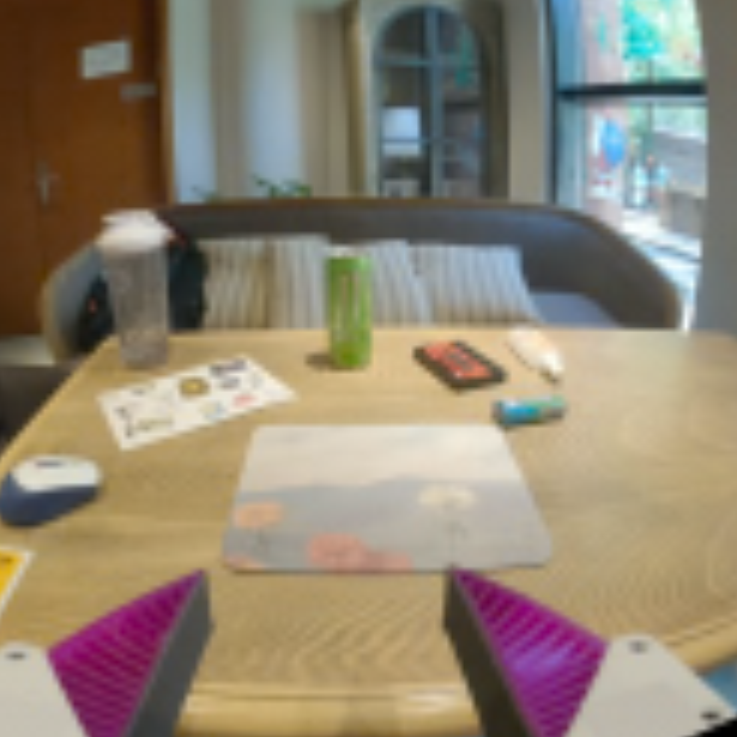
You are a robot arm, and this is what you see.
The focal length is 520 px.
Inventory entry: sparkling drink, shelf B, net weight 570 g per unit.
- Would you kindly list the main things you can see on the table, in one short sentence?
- There is a shaker bottle, a tall can, a sheet of stickers, a computer mouse, a mat with flowers, a flat red and black item, a small white bottle and a small blue and green cylinder.
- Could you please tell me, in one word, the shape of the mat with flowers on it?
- Rectangular
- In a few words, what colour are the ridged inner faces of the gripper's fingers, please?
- Bright purple
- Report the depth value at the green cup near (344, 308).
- I'd say 66 centimetres.
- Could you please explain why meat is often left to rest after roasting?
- Resting lets the juices settle back through the meat so that fewer run out when it is carved.
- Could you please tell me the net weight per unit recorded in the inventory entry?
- The recorded net weight is 570 g per unit.
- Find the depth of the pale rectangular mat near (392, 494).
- Depth: 45 centimetres.
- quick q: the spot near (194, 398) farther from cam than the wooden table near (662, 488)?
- yes
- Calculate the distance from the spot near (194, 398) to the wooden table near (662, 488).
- approx 53 centimetres
